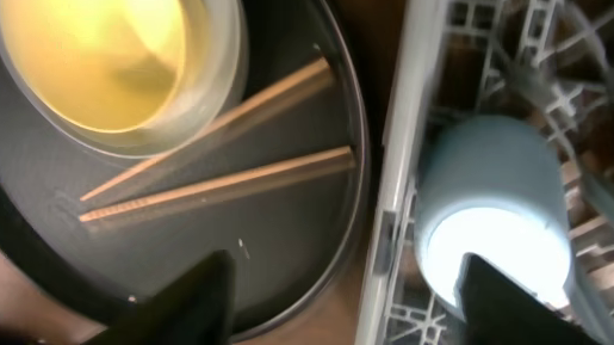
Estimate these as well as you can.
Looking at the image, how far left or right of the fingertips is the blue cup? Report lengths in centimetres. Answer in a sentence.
The off-center distance of the blue cup from the gripper centerline is 5.2 cm right.

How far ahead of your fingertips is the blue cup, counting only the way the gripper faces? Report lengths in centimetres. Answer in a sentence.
Moving straight along its axis, the tool tip reaches the level of the blue cup after 4.3 cm.

